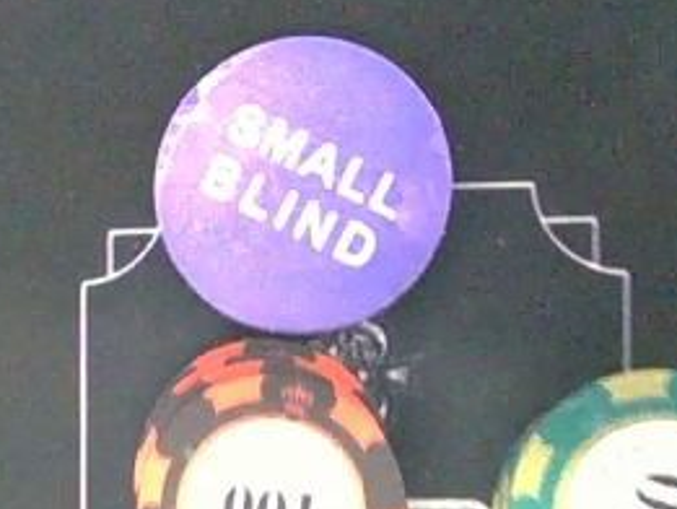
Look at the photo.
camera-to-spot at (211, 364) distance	15.6 centimeters
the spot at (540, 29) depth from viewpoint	17.0 centimeters
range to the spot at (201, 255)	16.3 centimeters
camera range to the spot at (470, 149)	16.7 centimeters
